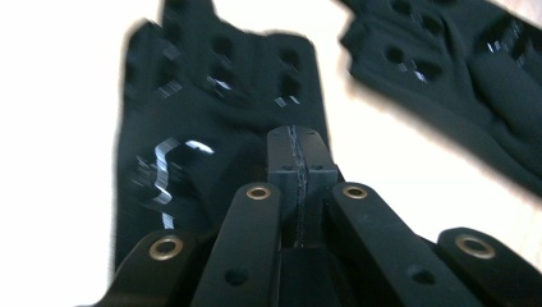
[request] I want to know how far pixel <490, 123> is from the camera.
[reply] Close to 140 millimetres.
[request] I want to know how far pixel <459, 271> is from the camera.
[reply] Close to 53 millimetres.
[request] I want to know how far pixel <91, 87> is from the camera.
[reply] Close to 138 millimetres.
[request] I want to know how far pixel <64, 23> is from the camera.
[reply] Close to 148 millimetres.
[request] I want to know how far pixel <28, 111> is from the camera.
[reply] Close to 131 millimetres.
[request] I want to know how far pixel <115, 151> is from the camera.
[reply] Close to 115 millimetres.
